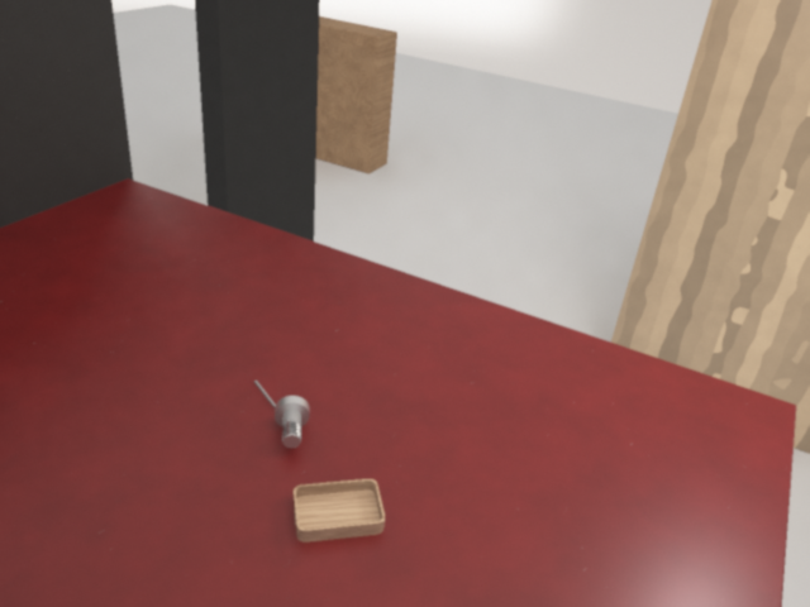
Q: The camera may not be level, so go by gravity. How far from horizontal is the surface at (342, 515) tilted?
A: approx. 0°
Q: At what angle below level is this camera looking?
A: approx. 32°
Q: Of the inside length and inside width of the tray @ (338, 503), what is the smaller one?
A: approx. 53 mm
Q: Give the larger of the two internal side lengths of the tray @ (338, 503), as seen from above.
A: approx. 79 mm
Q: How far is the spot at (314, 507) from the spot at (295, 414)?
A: approx. 114 mm
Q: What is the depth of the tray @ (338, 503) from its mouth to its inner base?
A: approx. 14 mm
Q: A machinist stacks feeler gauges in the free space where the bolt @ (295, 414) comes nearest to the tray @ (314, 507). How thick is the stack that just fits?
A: approx. 58 mm
